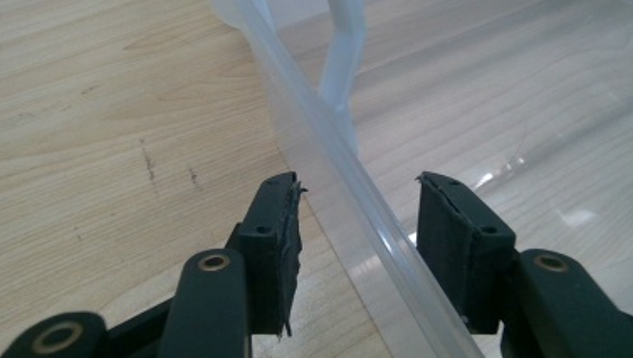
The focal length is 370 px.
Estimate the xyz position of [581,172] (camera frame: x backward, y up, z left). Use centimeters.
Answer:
(-19.7, 0.4, -14.5)

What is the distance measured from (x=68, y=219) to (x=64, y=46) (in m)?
0.135

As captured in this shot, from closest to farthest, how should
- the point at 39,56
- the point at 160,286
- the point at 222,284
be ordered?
the point at 222,284
the point at 160,286
the point at 39,56

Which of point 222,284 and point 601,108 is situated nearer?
point 222,284

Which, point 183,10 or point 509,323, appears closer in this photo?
point 509,323

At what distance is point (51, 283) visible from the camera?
176 millimetres

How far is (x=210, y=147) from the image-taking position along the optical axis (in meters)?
0.210

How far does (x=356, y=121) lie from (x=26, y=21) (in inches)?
9.90

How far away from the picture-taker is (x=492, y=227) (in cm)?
7.5

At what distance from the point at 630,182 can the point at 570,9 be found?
142 mm

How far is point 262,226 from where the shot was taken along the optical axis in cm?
7.7

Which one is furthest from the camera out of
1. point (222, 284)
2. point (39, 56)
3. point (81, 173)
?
point (39, 56)

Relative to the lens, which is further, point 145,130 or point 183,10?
point 183,10

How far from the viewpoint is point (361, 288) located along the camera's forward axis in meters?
0.168

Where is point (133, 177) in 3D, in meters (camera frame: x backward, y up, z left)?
(-0.202, 0.001, 0.101)

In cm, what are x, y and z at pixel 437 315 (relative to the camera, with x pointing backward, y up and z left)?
(-6.4, -2.4, -2.1)

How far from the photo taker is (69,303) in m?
0.171

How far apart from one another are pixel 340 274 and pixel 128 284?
0.333 ft

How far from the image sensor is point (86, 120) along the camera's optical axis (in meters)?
0.222

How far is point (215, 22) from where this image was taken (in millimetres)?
260

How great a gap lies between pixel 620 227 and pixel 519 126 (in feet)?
0.237

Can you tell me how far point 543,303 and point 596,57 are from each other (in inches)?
9.95

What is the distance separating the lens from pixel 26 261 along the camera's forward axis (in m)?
0.181
